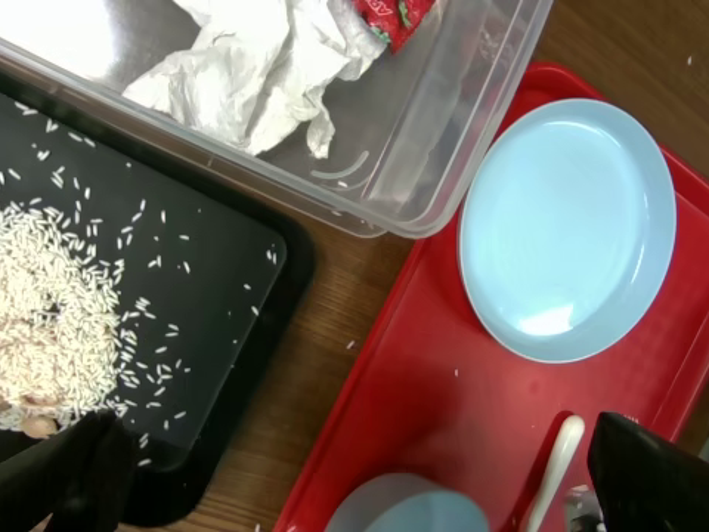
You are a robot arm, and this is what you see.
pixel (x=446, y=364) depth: 340 mm
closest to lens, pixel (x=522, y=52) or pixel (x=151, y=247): pixel (x=522, y=52)
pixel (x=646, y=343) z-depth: 393 mm
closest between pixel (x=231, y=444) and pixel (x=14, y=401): pixel (x=14, y=401)
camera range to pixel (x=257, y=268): 293 mm
